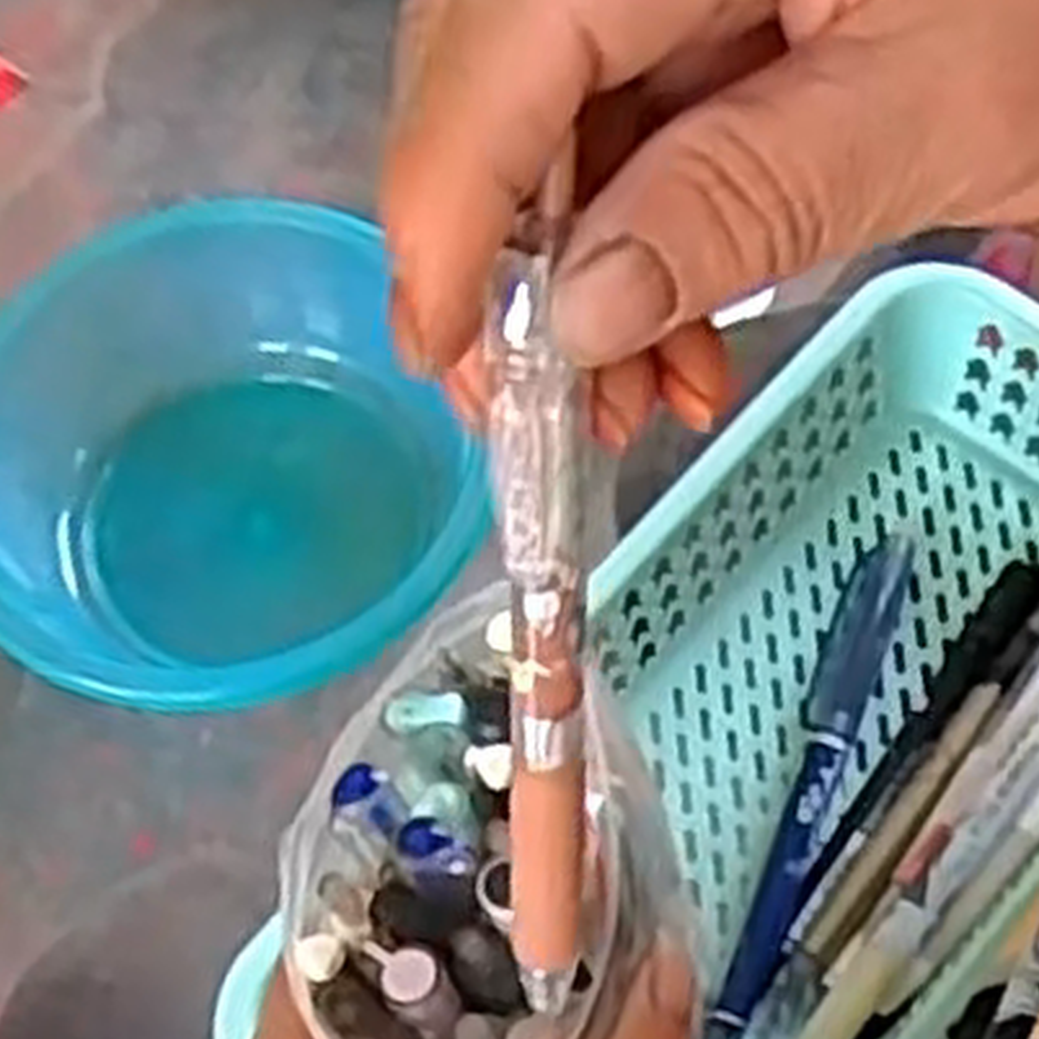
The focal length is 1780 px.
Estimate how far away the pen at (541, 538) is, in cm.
23.9
